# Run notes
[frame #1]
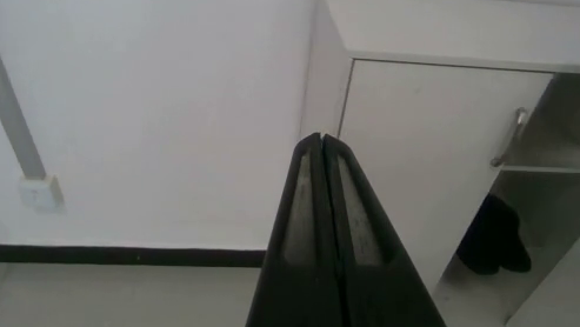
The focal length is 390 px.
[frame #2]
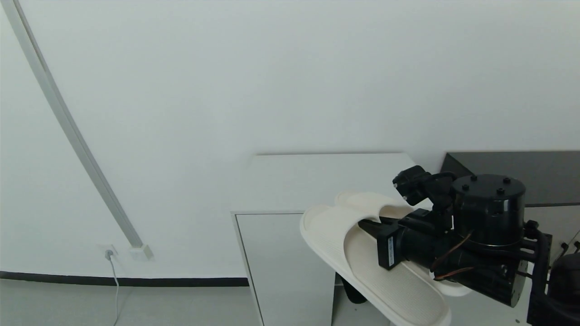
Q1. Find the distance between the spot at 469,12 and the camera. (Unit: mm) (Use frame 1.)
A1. Roughly 545 mm from the viewpoint.

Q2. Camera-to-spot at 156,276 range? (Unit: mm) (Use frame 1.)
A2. Roughly 999 mm.

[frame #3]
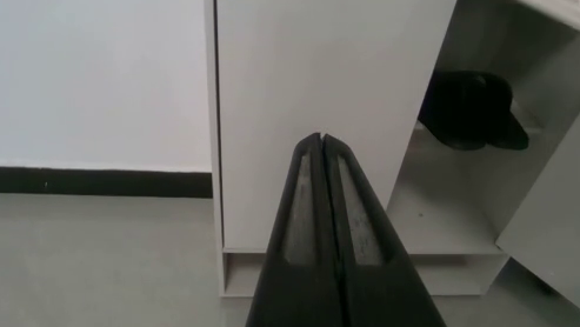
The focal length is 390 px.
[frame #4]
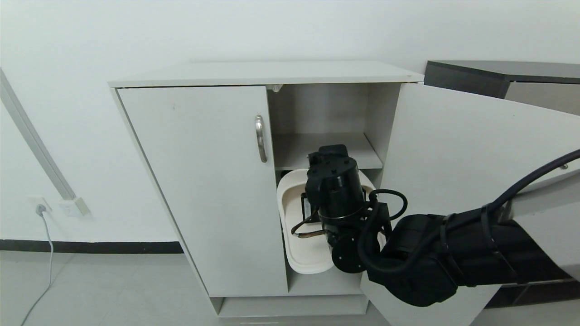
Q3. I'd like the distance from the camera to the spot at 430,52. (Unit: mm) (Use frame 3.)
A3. 413 mm, roughly.

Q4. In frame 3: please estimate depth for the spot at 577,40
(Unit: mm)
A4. Around 520 mm.

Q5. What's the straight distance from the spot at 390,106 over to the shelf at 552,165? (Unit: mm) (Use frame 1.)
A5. 397 mm

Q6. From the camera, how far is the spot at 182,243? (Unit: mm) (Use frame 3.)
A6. Depth: 761 mm.

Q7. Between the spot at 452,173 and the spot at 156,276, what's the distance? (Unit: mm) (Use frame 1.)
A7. The distance is about 791 mm.

